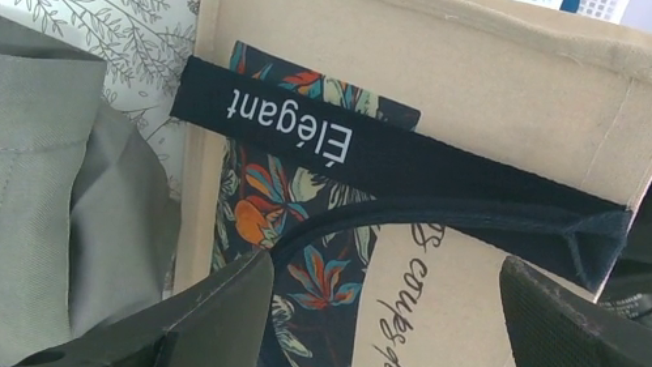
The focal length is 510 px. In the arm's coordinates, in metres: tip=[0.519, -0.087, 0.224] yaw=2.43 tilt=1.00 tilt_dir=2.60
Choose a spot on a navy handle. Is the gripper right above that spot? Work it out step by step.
Navy handle: at (382, 212)
Spot straight below the gripper: (57, 94)
Offset right in the image ≈ 0.063 m
Offset up in the image ≈ -0.054 m
Image right, in the arm's axes = (cos(yaw), sin(yaw)) = (cos(2.43), sin(2.43)) = (-0.757, 0.653)
Image up, in the arm's axes = (-sin(yaw), cos(yaw)) = (-0.653, -0.757)
Move = offset right × image right + offset up × image up = 0.063 × (-0.757, 0.653) + (-0.054) × (-0.653, -0.757) = (-0.012, 0.082) m
Goal = tip + move = (0.519, -0.087) + (-0.012, 0.082) = (0.507, -0.005) m
Distance to move = √((-0.012)² + 0.082²) = 0.083 m
Lined up (within 0.02 m)? 0.083 ≥ 0.02, so no
